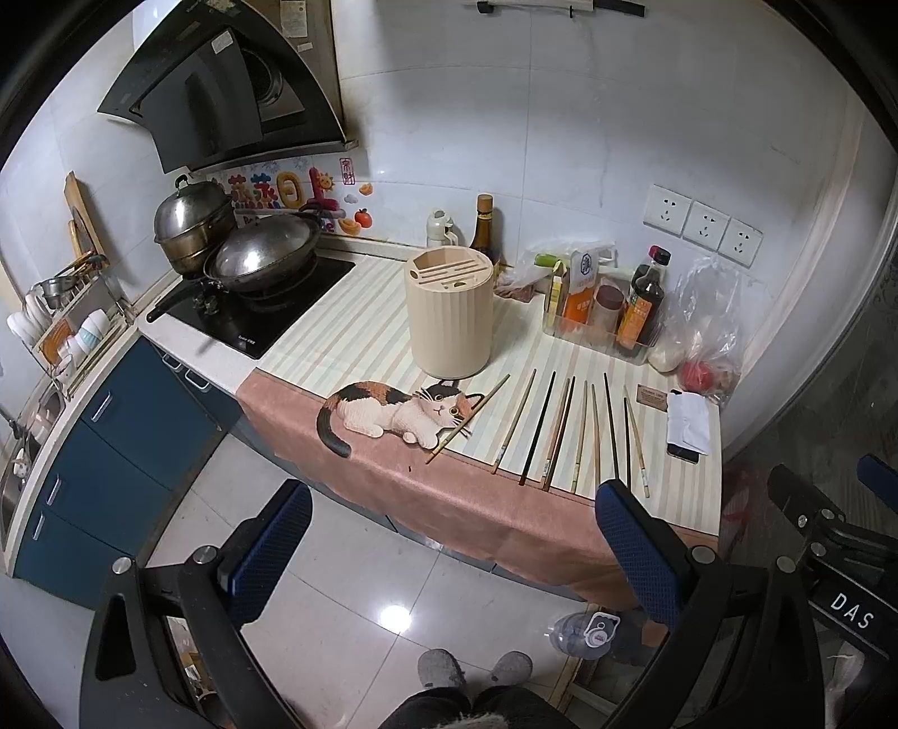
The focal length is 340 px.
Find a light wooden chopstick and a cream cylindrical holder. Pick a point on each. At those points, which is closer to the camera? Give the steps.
Light wooden chopstick: at (503, 381), depth: about 63.2 cm
Cream cylindrical holder: at (447, 282), depth: about 50.5 cm
Compare the depths: 50.5 < 63.2
Answer: cream cylindrical holder
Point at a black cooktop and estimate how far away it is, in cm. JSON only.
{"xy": [247, 325], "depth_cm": 75.4}
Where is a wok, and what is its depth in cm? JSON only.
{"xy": [266, 252], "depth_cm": 70.2}
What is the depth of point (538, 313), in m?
0.752
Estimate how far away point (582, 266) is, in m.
0.604
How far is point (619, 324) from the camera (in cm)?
64.4
